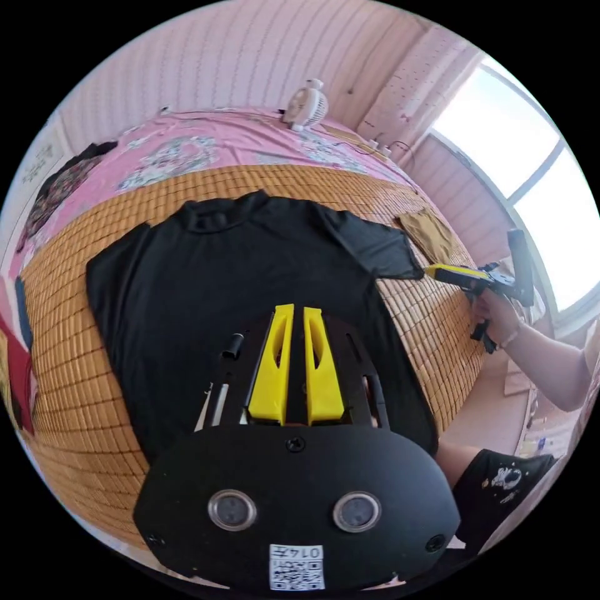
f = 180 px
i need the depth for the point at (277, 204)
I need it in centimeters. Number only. 40
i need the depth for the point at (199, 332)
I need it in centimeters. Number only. 26
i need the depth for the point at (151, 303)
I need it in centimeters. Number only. 24
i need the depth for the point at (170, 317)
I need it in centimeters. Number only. 25
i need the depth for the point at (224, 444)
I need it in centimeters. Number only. 4
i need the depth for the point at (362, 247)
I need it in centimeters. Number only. 44
